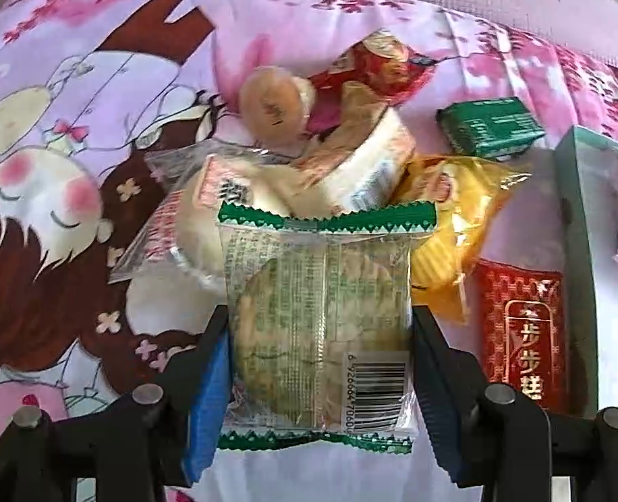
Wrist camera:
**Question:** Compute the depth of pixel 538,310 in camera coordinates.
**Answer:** about 20.0cm

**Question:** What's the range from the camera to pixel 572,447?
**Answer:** about 6.4cm

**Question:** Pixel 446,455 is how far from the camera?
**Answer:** about 7.6cm

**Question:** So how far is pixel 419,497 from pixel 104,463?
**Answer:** about 15.8cm

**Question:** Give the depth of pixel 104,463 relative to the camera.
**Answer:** about 6.0cm

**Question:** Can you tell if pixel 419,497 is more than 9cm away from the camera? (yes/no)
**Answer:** yes

